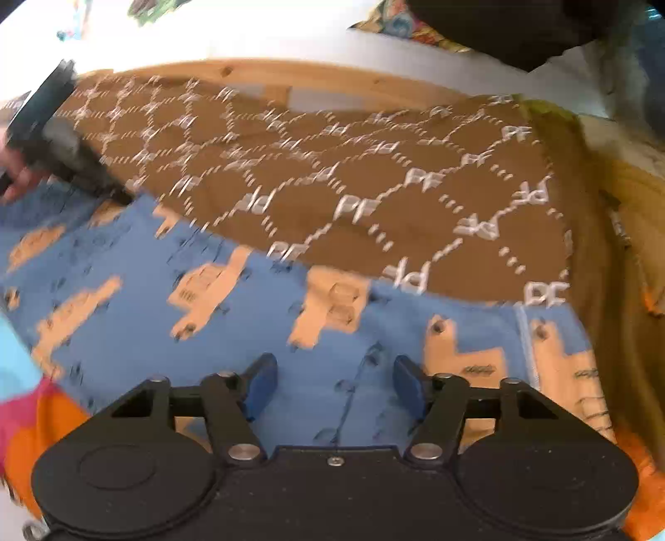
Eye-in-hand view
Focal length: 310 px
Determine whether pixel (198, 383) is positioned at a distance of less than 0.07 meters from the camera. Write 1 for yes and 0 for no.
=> 0
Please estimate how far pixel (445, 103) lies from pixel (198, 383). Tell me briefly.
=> Best guess: 0.516 meters.
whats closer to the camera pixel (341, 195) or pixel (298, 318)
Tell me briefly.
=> Pixel (298, 318) is in front.
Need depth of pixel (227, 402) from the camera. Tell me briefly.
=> I'd estimate 0.076 meters.
